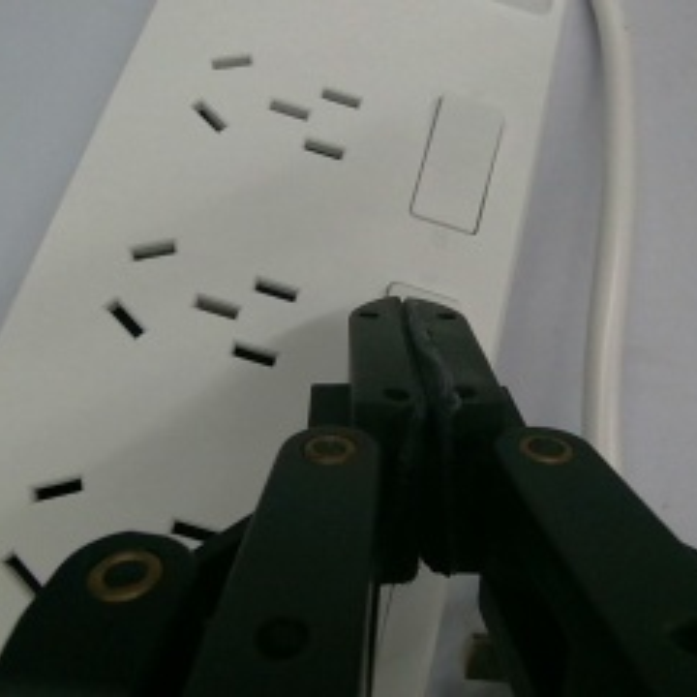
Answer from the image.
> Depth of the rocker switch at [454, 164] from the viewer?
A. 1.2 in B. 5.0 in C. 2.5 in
B.
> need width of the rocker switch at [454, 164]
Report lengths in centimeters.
1.4 cm.
